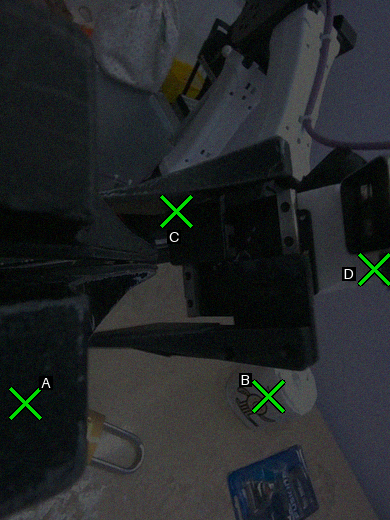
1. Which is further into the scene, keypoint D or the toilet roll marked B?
The toilet roll marked B.
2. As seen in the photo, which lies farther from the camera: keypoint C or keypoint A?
Keypoint C.
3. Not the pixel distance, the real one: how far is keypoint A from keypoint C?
0.197 m.
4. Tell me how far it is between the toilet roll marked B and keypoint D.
0.401 m.
